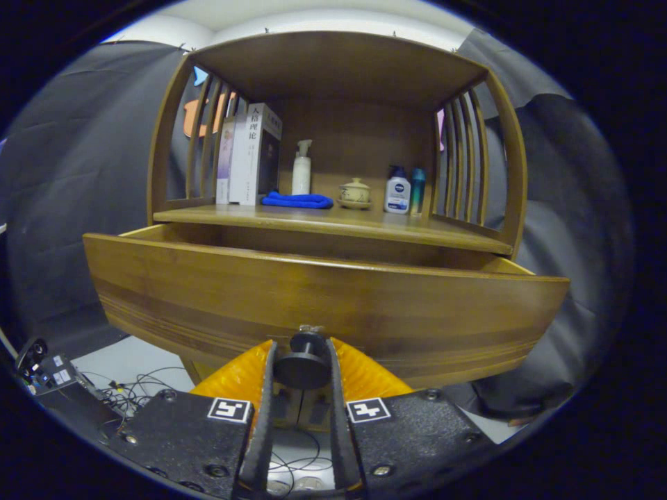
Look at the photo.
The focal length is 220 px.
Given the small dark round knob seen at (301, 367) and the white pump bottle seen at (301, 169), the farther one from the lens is the white pump bottle.
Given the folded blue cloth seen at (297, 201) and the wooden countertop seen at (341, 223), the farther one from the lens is the folded blue cloth.
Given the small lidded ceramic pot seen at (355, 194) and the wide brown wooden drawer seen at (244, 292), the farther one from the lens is the small lidded ceramic pot.
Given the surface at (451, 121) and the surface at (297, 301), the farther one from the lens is the surface at (451, 121).
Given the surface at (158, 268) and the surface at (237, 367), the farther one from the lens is the surface at (158, 268).
